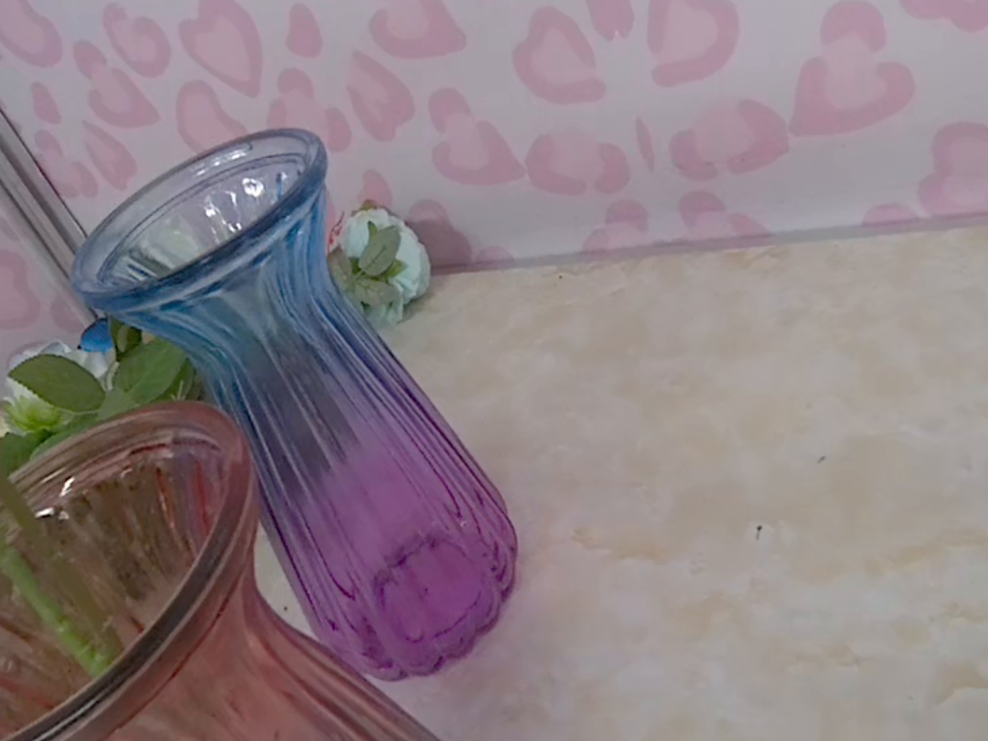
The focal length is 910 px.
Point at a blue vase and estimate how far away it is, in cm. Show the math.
Location: (321, 400)
Edge pixels: (174, 167), (429, 673)
Size in pixels = √((429 - 174)² + (673 - 167)²) = 567 px
Actual size ≈ 23.5 cm
Distance = focal length · actual size / size in pixels = 910 · 23.5 / 567 = 37.7 cm
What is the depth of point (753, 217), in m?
0.604
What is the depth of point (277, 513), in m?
0.377
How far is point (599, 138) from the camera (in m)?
0.611
